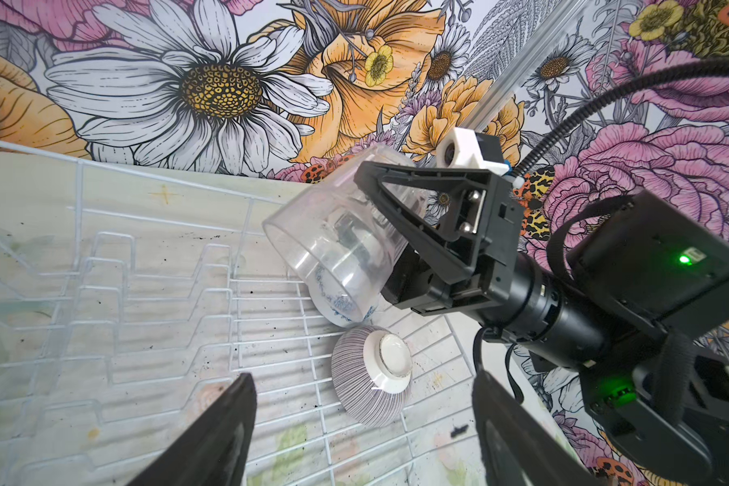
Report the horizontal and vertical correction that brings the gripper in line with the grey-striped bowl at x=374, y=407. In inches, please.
right by 0.5 inches / down by 8.1 inches
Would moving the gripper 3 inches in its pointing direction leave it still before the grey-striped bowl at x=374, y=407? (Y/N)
Y
